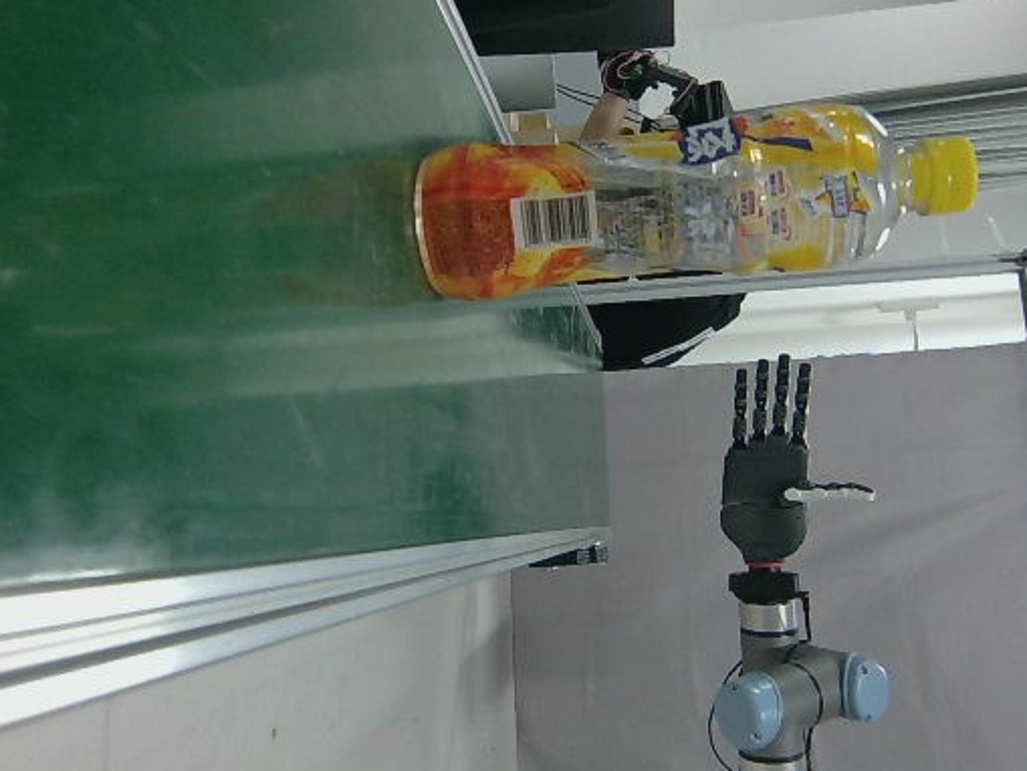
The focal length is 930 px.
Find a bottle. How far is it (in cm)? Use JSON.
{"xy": [543, 229], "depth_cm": 39.5}
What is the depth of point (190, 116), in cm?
21.3
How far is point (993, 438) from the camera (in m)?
1.548
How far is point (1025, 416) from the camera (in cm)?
154.9
